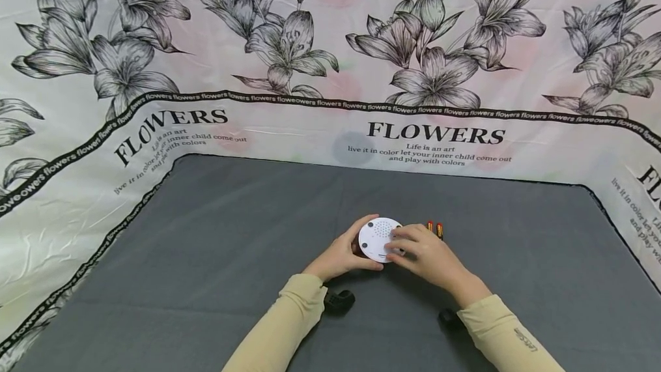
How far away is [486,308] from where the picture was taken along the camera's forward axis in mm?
415

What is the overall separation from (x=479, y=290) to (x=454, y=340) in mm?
103

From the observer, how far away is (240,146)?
2.603ft

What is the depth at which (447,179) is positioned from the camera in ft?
2.575

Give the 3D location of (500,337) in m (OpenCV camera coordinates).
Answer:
(0.212, 0.210, 0.385)

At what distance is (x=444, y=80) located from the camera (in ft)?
1.995

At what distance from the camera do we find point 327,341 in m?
0.484

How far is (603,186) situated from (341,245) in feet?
2.104

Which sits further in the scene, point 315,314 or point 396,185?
point 396,185

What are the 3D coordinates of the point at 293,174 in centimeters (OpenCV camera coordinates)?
(-9.3, -3.1, 80.5)

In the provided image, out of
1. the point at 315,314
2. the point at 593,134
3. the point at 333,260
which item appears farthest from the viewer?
the point at 593,134

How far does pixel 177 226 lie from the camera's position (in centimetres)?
66.5

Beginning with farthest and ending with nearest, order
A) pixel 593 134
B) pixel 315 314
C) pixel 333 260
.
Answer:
pixel 593 134, pixel 333 260, pixel 315 314

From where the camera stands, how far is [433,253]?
1.535ft

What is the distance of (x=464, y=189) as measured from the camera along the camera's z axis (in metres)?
0.759

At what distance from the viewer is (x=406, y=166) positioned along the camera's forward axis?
0.776 meters

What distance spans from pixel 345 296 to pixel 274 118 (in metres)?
0.449

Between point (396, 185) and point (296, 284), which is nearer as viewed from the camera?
point (296, 284)

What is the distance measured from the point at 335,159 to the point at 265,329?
476 millimetres

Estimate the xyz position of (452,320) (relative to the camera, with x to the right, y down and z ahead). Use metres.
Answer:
(0.189, 0.230, 0.480)

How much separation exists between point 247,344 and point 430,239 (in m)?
0.302

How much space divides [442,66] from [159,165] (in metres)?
0.645

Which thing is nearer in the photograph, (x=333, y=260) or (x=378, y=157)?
(x=333, y=260)
